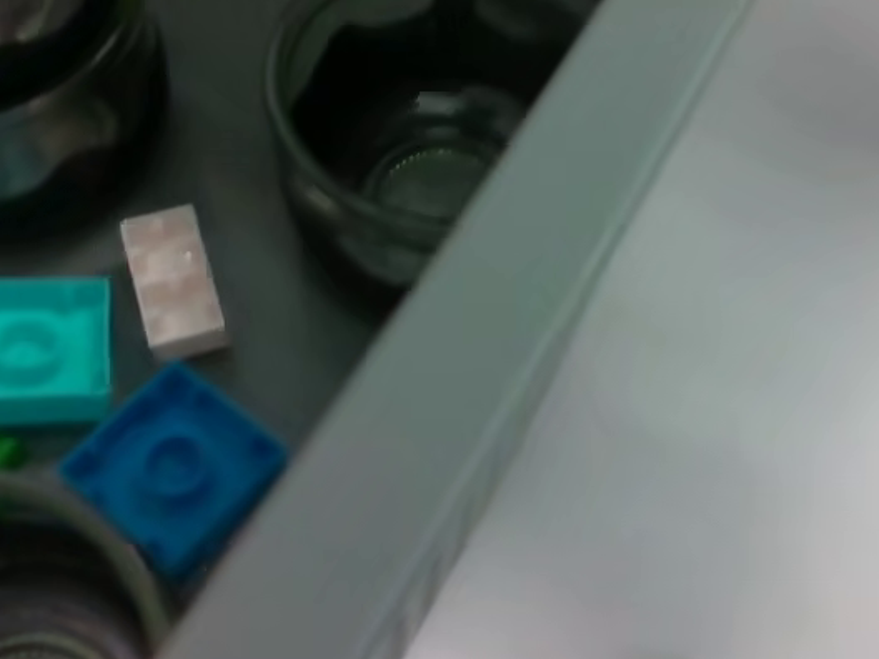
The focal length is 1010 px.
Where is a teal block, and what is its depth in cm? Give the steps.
Position in the image: (50, 322)
Opposite edges: (52, 280), (52, 423)
Apparent span = 423 - 280 = 143 px
Actual span ≈ 3.2 cm
Depth = focal length * actual span / apparent span = 1010 * 3.2 / 143 = 22.6 cm
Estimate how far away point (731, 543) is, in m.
0.226
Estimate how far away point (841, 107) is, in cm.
28.0
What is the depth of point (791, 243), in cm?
26.0
